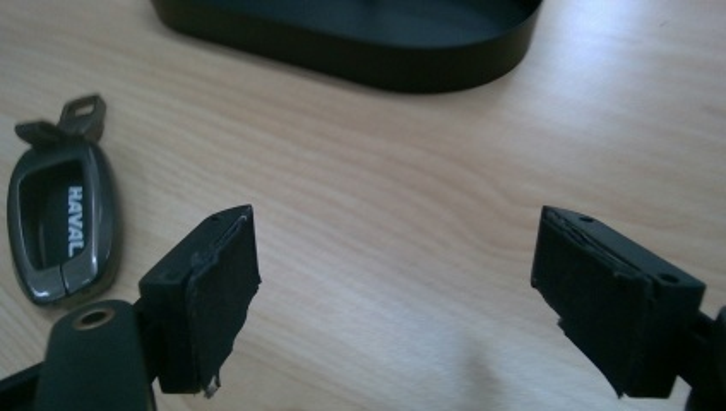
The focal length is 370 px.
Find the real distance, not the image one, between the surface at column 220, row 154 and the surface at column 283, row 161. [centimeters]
3.4
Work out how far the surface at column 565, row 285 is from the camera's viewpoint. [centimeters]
8.3
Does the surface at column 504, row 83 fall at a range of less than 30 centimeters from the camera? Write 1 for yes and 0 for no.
1
